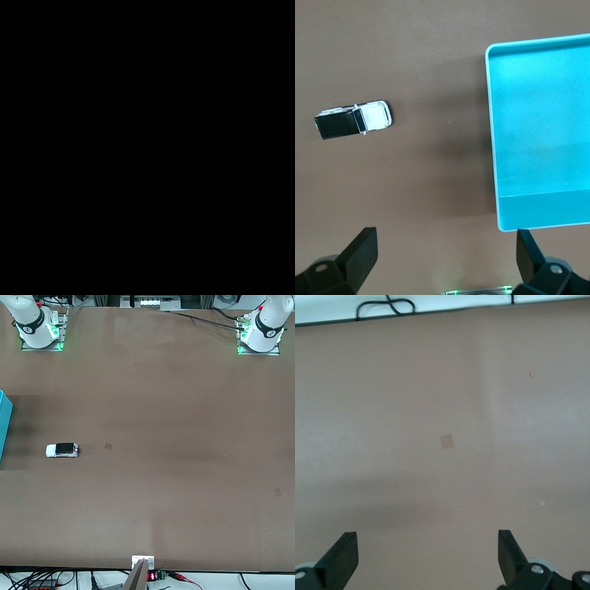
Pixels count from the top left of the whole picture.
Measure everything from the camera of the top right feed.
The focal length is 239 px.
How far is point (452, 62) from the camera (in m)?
0.426
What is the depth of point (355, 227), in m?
0.556
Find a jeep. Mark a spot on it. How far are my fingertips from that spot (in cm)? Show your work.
Where the fingertips would meet: at (449, 234), depth: about 16.4 cm
Jeep: at (355, 120), depth: about 41.4 cm
Ahead = object depth - fingertip depth = 41.4 - 16.4 = 25.0 cm
Right of the fingertips: about -18.1 cm
Down from the fingertips: about -10.9 cm
Total distance = sqrt(ahead^2 + right^2 + down^2) = sqrt(25.0^2 + (-18.1)^2 + (-10.9)^2) = 32.7 cm
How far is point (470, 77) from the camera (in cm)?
43.5
